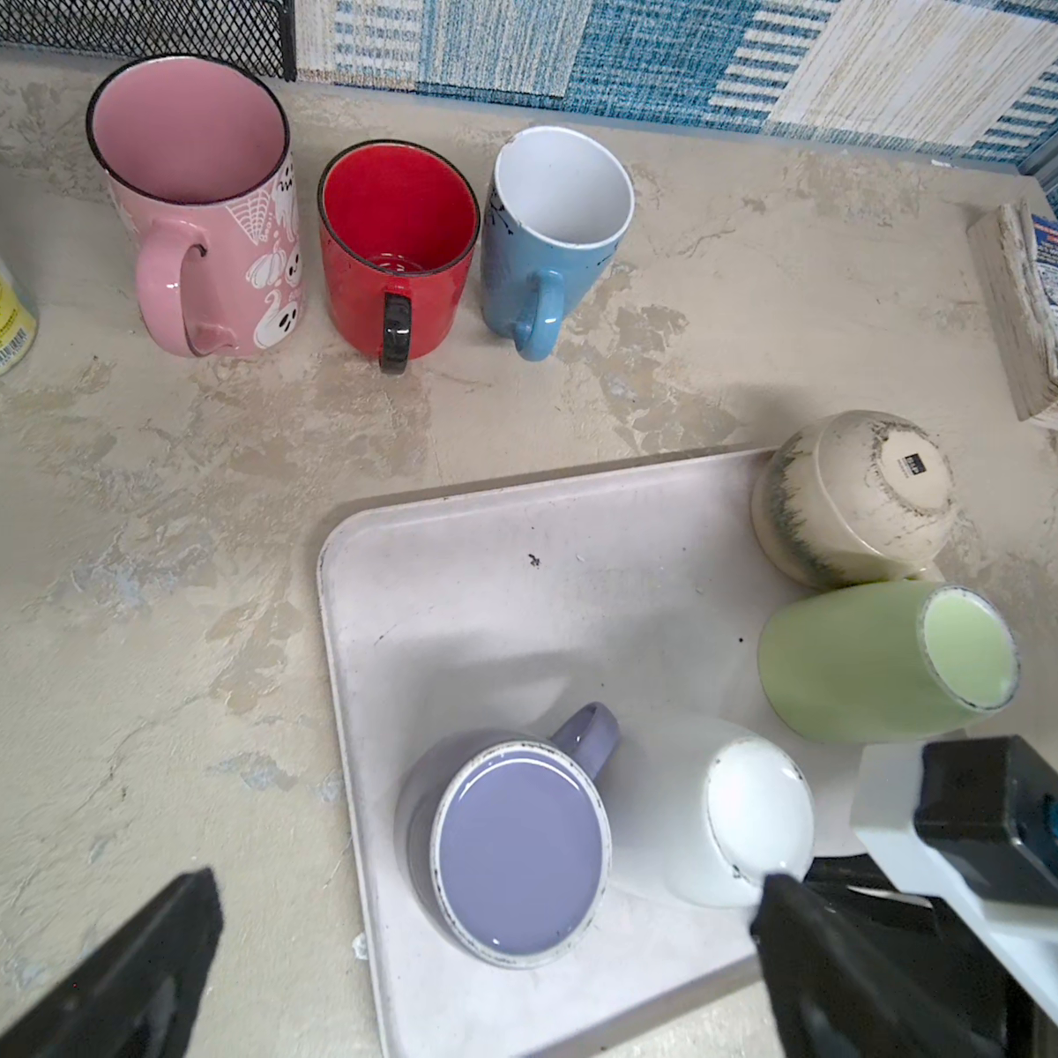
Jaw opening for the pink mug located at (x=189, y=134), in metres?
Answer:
0.078
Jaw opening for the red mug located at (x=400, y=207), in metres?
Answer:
0.089
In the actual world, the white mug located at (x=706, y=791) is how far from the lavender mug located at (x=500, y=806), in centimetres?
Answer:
8.1
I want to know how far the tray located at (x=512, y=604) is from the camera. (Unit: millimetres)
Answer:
350
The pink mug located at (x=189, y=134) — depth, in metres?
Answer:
0.310
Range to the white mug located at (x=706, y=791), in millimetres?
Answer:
231
